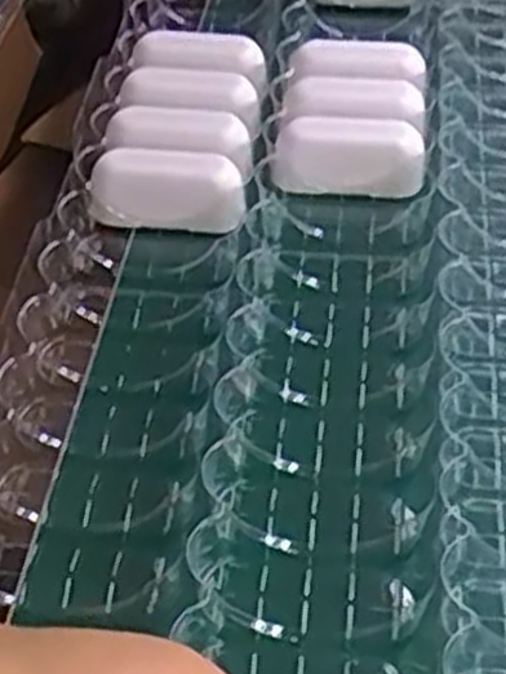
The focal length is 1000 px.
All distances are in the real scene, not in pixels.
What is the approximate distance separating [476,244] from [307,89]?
107 millimetres

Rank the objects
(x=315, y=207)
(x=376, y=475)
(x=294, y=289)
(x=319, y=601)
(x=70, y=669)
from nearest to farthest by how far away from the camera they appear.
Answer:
(x=70, y=669), (x=319, y=601), (x=376, y=475), (x=294, y=289), (x=315, y=207)

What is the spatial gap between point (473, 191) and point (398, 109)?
0.049 m

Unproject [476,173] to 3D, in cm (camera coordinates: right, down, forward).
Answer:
(9.8, -7.0, 45.1)

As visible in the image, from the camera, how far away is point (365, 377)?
37.6 centimetres

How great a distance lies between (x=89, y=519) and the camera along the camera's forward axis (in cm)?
32.9

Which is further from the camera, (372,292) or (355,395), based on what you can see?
(372,292)

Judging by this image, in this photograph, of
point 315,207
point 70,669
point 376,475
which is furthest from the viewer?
point 315,207

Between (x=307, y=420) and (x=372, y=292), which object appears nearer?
(x=307, y=420)

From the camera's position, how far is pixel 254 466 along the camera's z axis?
1.116ft

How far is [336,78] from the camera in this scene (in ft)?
1.525

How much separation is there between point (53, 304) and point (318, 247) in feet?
0.373

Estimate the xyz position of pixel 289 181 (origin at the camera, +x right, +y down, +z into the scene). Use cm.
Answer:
(1.6, -6.7, 45.0)

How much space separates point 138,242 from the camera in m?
0.433

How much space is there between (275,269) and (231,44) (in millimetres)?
142

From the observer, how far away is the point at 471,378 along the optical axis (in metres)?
0.371

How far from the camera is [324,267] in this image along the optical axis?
417mm

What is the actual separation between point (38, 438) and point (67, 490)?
2.3cm

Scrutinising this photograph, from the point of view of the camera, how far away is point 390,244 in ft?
1.409

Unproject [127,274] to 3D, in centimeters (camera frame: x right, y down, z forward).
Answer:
(-5.2, -2.5, 41.8)

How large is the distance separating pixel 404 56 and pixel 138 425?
23.0 cm

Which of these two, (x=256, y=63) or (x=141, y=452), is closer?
(x=141, y=452)

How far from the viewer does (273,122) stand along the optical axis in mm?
458
